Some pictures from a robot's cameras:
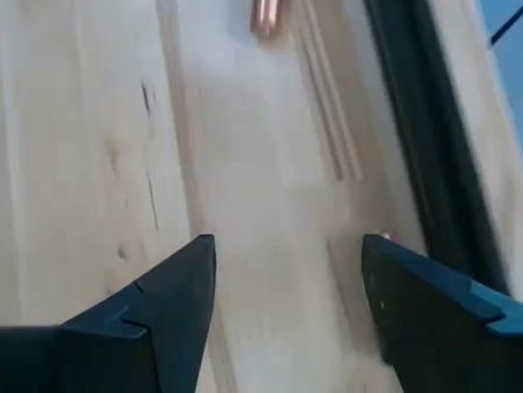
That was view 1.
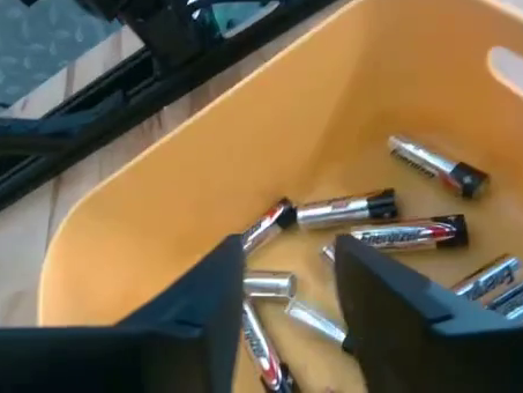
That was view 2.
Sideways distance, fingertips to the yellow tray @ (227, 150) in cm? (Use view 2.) Left by 2.5cm.
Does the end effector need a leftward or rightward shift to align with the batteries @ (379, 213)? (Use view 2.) Right.
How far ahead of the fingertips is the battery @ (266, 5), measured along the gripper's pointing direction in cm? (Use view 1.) 8.7cm.
